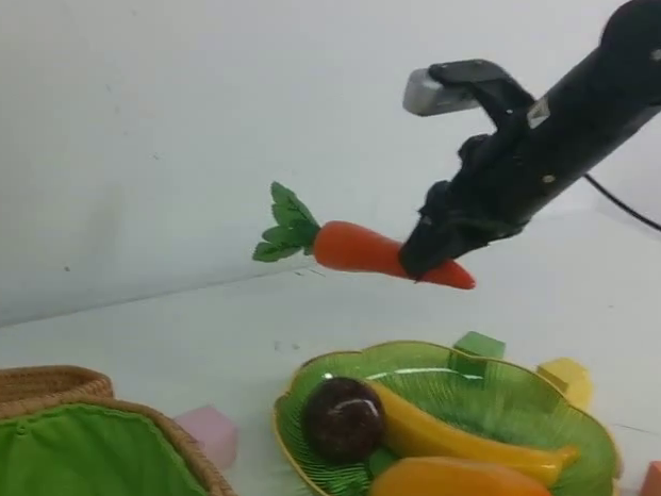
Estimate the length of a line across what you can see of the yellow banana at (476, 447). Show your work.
Physical size ≈ 12.5 cm
Opposite edges: (385, 417), (559, 474)
Size in the image = √((559 − 385)² + (474 − 417)²) = 183 px
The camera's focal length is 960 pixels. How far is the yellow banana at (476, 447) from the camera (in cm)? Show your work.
Depth = focal length × physical size / size in the image = 960 × 12.5 / 183 = 65.6 cm
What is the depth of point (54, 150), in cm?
80.1
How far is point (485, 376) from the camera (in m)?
0.769
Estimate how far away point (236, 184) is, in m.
0.915
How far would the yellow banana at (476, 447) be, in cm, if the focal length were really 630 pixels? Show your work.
Depth = focal length × physical size / size in the image = 630 × 12.5 / 183 = 43.0 cm
